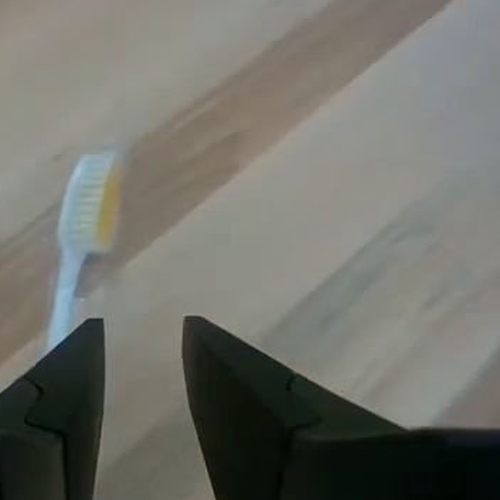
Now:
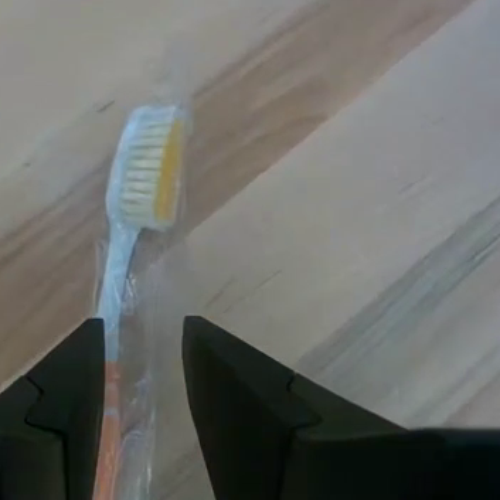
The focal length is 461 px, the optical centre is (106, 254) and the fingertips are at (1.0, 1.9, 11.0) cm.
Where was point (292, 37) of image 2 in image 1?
[216, 101]
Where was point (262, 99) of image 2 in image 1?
[190, 152]
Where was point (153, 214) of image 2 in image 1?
[96, 240]
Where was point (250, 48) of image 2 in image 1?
[180, 110]
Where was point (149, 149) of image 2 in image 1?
[92, 188]
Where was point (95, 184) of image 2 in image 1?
[49, 220]
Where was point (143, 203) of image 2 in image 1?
[88, 231]
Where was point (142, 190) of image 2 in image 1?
[86, 221]
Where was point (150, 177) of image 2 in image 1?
[93, 210]
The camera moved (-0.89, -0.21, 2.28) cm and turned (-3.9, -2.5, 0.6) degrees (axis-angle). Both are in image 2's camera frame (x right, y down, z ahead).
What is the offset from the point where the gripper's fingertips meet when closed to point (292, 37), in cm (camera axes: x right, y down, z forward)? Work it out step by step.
Match in image 1: (216, 101)
Lens distortion: small
With the camera's turn undone = (216, 101) rotated by (3.9, 2.5, -0.6) degrees = (239, 62)
Shift in x = 239 - 292 = -53 px
Pixels from centre = 239 - 106 = 133 px
Depth = (focal length * move right - pixels from centre * move ahead) / shift = (461 * (-0.89) - 133 * 2.28) / (-53) = (-410.29 - 303.24) / (-53) = -713.53 / (-53) = 13.5 cm
Right of the camera = (x - centre x) * depth / focal length = (292 - 106) * 13.5 / 461 = 5.4 cm
Down from the camera = (y - centre y) * depth / focal length = (37 - 254) * 13.5 / 461 = -6.4 cm
Offset = (right, down, depth) - fingertips = (5.4, -6.4, 13.5) - (1.0, 1.9, 11.0) = (4.4, -8.3, 2.5) cm
If I closed now, would that point be between the fingertips? no
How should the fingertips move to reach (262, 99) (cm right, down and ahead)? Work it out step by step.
Match in image 1: (190, 152)
Lens distortion: small
With the camera's turn undone = (190, 152) rotated by (3.9, 2.5, -0.6) degrees = (211, 116)
Shift in x = 211 - 262 = -51 px
Pixels from centre = 211 - 106 = 105 px
Depth = (focal length * move right - pixels from centre * move ahead) / shift = (461 * (-0.89) - 105 * 2.28) / (-51) = (-410.29 - 239.4) / (-51) = -649.69 / (-51) = 12.7 cm
Right of the camera = (x - centre x) * depth / focal length = (262 - 106) * 12.7 / 461 = 4.3 cm
Down from the camera = (y - centre y) * depth / focal length = (99 - 254) * 12.7 / 461 = -4.3 cm
Offset = (right, down, depth) - fingertips = (4.3, -4.3, 12.7) - (1.0, 1.9, 11.0) = (3.3, -6.2, 1.7) cm
If I closed now, would that point be between the fingertips? no
